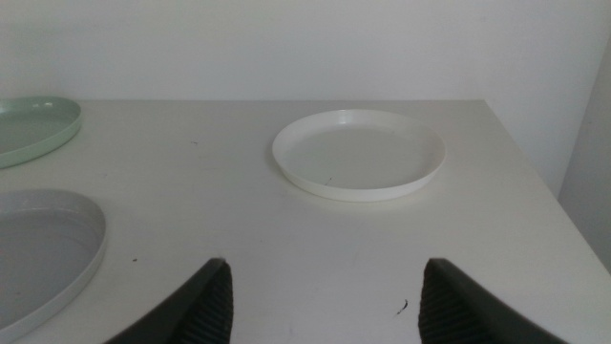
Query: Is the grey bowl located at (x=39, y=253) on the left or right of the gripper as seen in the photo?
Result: Should be left.
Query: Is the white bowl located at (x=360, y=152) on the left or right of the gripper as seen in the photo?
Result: Should be right.
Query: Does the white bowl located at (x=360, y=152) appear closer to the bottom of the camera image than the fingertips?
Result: No.
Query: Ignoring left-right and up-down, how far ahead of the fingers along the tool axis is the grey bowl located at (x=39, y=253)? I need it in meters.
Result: That'd be 0.210 meters.
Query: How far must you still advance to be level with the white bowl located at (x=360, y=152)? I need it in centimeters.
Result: Roughly 36.8 centimeters.
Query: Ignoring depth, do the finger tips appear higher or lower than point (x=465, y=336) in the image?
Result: In the image, the finger tips appear higher than point (x=465, y=336).
